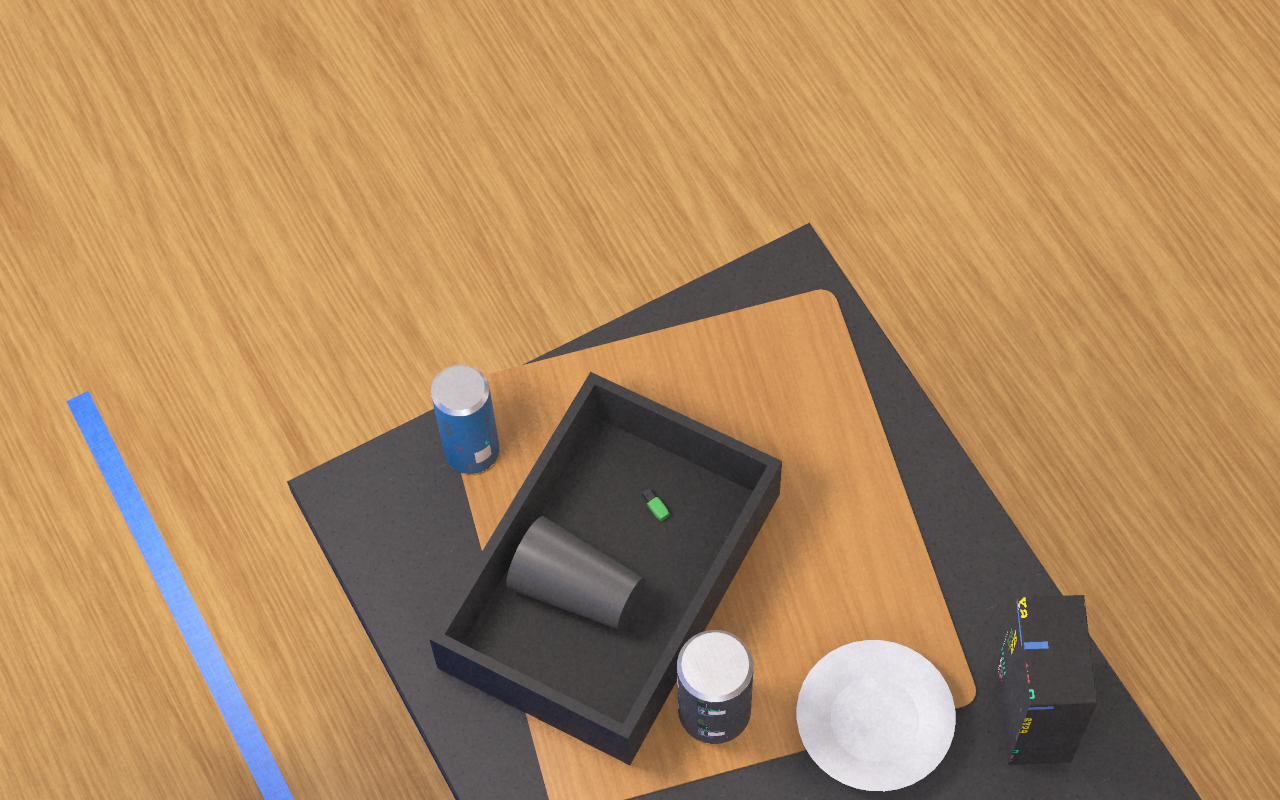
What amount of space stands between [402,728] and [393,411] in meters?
0.425

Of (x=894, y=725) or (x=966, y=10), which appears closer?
(x=894, y=725)

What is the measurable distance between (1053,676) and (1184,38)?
5.031 feet

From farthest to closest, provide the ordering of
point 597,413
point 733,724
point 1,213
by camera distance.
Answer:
point 1,213, point 597,413, point 733,724

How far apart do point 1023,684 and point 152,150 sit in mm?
1675

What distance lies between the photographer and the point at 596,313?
3164mm

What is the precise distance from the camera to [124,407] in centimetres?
311.8

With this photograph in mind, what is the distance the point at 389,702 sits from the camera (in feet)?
9.623

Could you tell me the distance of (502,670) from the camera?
214.6 cm

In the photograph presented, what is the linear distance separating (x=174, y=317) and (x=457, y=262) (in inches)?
14.77

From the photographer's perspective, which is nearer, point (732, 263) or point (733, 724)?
point (733, 724)

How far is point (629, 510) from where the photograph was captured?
2290mm

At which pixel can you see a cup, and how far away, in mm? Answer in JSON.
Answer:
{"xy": [573, 575], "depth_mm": 2190}

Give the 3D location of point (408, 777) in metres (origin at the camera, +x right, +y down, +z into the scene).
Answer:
(-0.275, 0.448, 2.891)

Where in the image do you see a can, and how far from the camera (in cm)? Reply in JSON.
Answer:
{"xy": [465, 418], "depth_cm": 220.2}

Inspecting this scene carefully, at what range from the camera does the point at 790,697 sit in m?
2.208

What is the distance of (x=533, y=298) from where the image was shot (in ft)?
10.418

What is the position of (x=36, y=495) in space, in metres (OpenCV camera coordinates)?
(-0.760, 0.120, 3.066)

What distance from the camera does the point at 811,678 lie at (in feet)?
7.210
